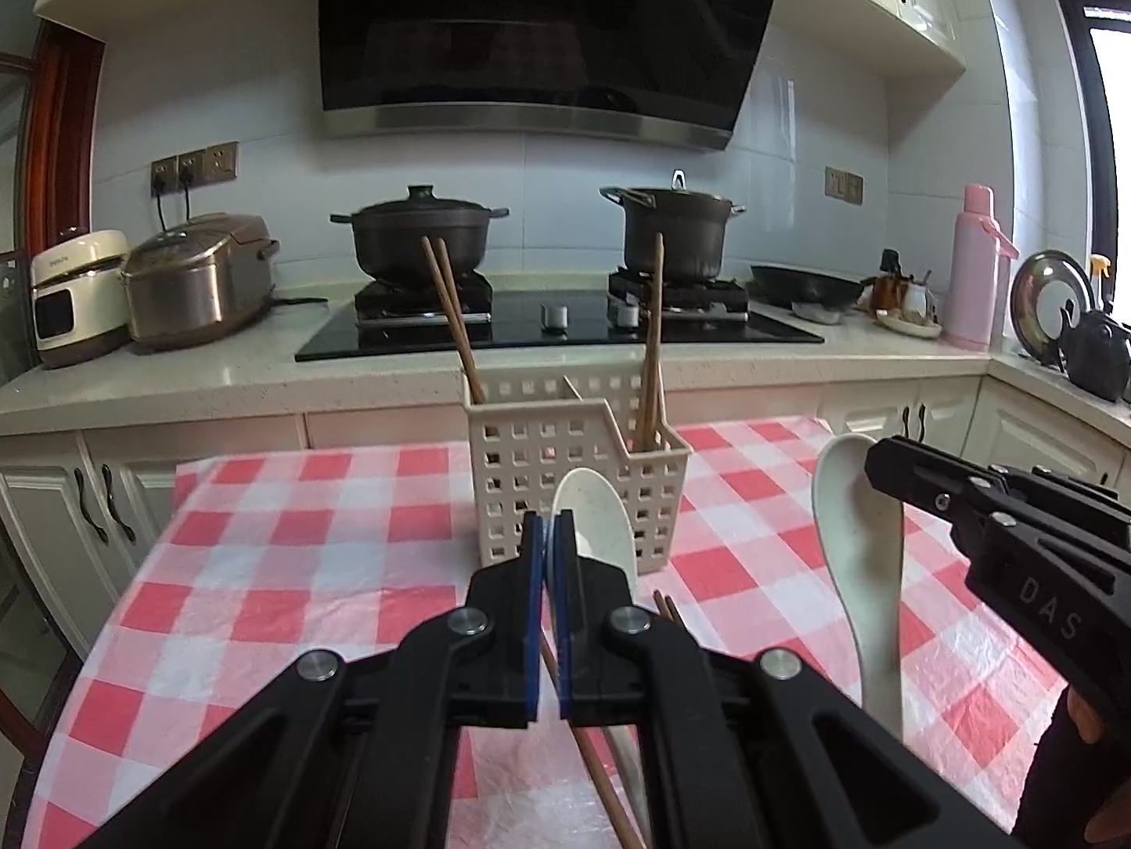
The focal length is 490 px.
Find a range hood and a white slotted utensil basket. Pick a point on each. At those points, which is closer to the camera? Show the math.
Range hood: at (609, 14), depth ~ 69.9 cm
White slotted utensil basket: at (548, 420), depth ~ 28.4 cm
Depths: 28.4 < 69.9
Answer: white slotted utensil basket
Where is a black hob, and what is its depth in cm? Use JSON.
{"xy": [513, 325], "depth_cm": 69.6}
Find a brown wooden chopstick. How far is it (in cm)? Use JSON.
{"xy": [448, 301], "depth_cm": 32.7}
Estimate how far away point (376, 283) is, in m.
0.716
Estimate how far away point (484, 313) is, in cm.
72.3
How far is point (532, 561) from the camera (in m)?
0.100
